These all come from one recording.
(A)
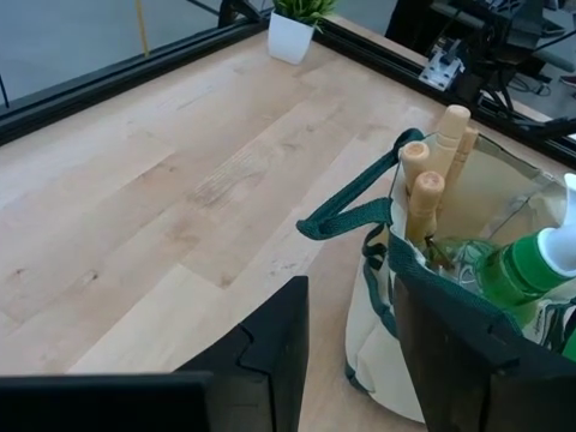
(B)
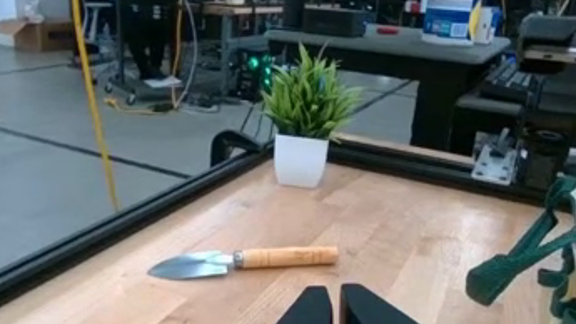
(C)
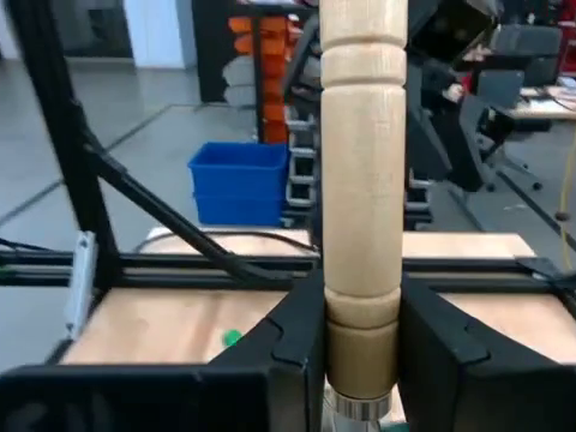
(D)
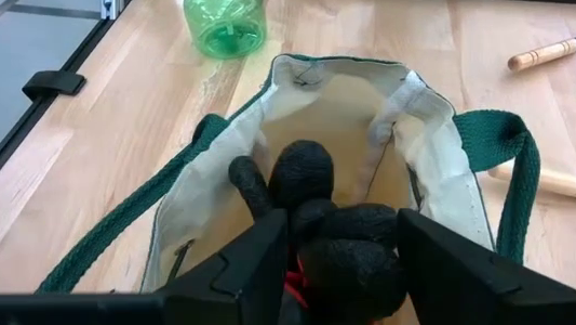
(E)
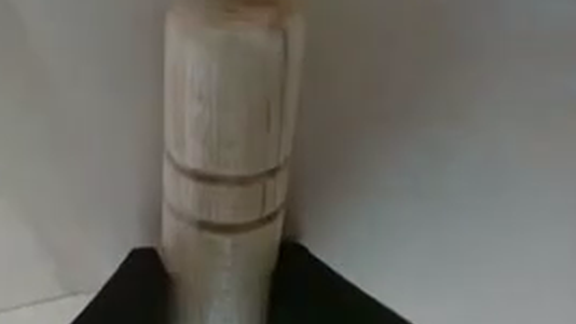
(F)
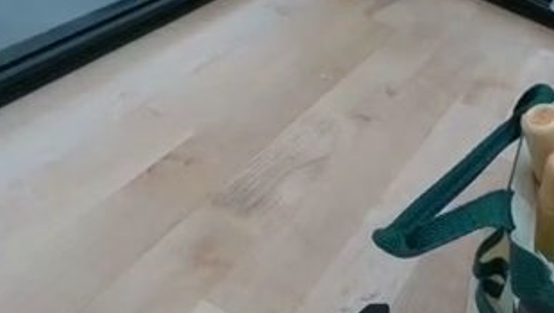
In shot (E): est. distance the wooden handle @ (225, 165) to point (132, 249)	2.6 centimeters
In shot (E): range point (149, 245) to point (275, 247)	1.9 centimeters
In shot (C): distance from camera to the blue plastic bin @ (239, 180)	219.4 centimeters
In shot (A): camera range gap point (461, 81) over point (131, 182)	27.0 centimeters
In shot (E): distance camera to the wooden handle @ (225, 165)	8.3 centimeters
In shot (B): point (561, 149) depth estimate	71.3 centimeters
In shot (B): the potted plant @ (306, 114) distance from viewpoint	66.7 centimeters
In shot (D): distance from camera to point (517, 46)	38.9 centimeters
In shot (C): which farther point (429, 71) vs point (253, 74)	point (253, 74)
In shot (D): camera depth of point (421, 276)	8.5 centimeters
